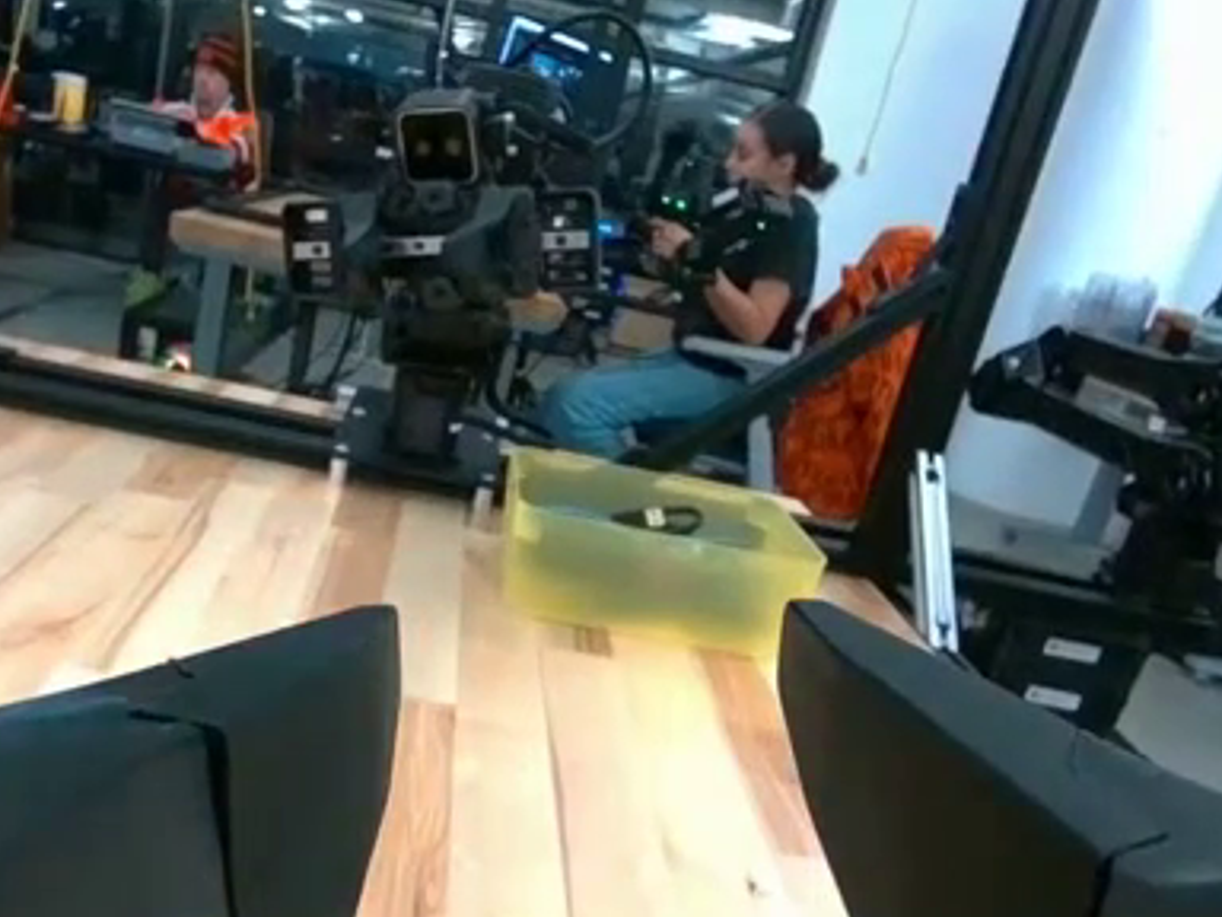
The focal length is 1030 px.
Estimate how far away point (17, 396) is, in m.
0.752
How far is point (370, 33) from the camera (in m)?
4.402
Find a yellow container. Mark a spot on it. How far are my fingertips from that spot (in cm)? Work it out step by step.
Where the fingertips would meet: pixel (589, 651), depth ≈ 11.0 cm
Yellow container: pixel (698, 590), depth ≈ 60.4 cm
Ahead = object depth - fingertip depth = 60.4 - 11.0 = 49.4 cm
Right of the fingertips ≈ 11.0 cm
Down from the fingertips ≈ 5.1 cm
Total distance = sqrt(ahead^2 + right^2 + down^2) = sqrt(49.4^2 + 11.0^2 + 5.1^2) = 50.9 cm
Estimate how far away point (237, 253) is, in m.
1.984
